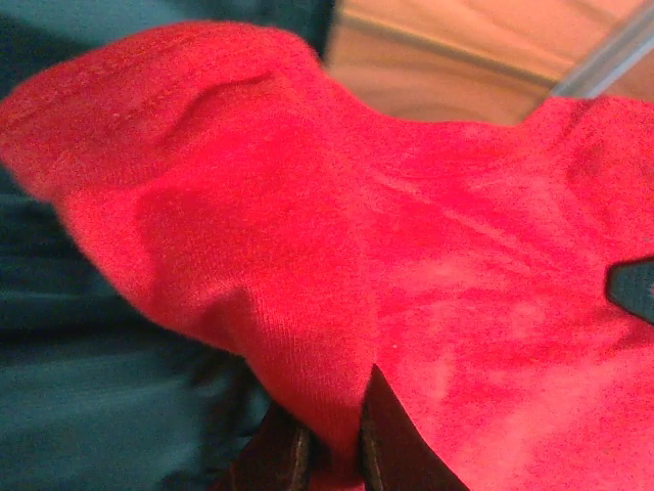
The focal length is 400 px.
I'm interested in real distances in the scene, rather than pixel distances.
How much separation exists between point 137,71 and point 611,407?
216 mm

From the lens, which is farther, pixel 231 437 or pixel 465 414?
pixel 231 437

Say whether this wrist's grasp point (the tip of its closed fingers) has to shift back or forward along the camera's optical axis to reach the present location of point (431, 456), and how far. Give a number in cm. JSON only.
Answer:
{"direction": "back", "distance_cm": 4.1}

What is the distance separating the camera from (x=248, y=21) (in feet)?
0.915

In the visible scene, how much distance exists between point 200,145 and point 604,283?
17.5cm

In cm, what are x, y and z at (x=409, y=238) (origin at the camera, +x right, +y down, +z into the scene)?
(3.5, -0.2, 16.9)

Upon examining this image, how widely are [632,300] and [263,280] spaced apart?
15.6 centimetres

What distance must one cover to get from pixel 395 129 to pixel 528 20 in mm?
443

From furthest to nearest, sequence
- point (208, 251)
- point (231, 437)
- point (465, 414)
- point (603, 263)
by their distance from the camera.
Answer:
1. point (231, 437)
2. point (603, 263)
3. point (465, 414)
4. point (208, 251)

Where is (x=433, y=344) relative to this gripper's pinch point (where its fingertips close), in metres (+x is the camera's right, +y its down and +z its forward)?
(0.041, 0.007, 0.063)

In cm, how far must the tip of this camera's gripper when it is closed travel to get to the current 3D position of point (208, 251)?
4.6

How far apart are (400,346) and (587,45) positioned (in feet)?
2.004

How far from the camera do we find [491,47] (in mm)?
506

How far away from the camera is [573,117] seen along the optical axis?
0.197 metres

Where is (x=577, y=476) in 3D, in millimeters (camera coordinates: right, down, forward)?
(98, 90, 154)

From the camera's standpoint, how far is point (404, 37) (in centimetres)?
45.7

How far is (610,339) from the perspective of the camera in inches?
6.76

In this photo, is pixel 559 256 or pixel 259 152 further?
pixel 559 256

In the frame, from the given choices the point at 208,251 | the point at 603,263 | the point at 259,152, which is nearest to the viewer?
the point at 208,251

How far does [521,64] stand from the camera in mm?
548

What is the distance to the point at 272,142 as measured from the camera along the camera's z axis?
12.9 centimetres

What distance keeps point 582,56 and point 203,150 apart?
2.141ft

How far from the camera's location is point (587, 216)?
17.9 centimetres

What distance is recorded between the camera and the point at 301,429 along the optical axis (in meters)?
0.066

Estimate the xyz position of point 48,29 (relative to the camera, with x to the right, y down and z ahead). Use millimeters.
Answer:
(-173, -133, 244)

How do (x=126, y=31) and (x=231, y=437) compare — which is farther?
(x=231, y=437)

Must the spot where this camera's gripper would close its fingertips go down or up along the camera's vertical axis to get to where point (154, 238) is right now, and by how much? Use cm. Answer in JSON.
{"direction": "up", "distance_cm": 3.5}
